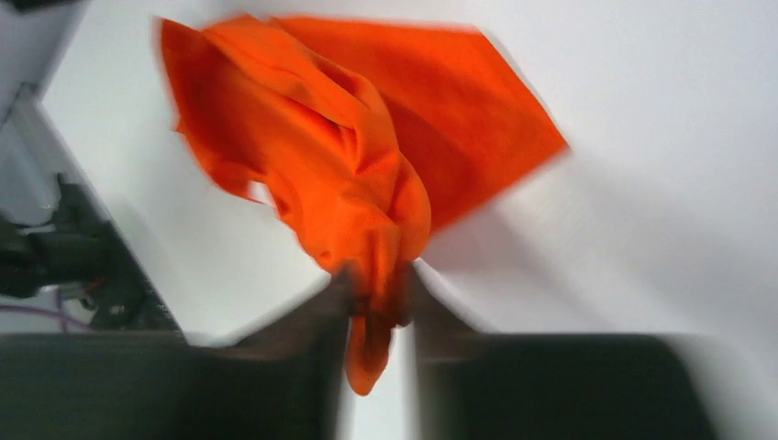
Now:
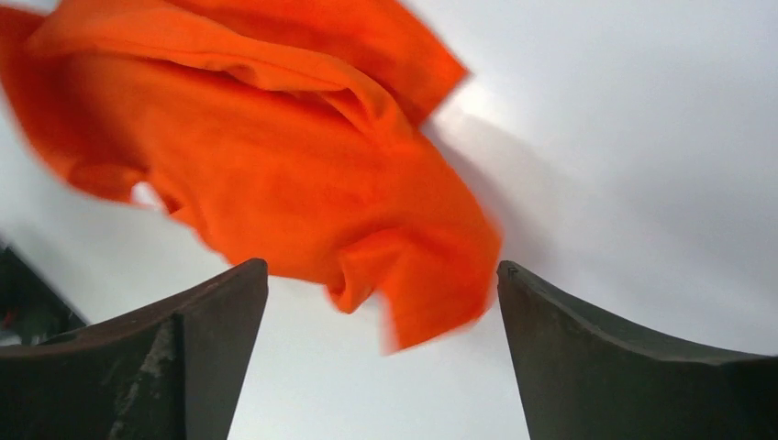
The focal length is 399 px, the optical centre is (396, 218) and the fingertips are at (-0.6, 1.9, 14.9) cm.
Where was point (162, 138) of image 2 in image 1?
[280, 153]
